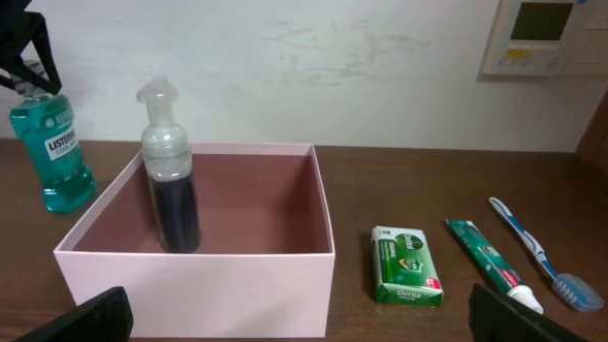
Question: what sideways move puts the gripper in line with the toothpaste tube seen at (492, 262)?
Answer: Right: 20.2 centimeters

Question: How far is the green packet from the end of the gripper fingers?
Answer: 24.2 centimeters

Question: How far are you from the toothbrush? Measure from the fingertips.
Answer: 35.1 centimeters

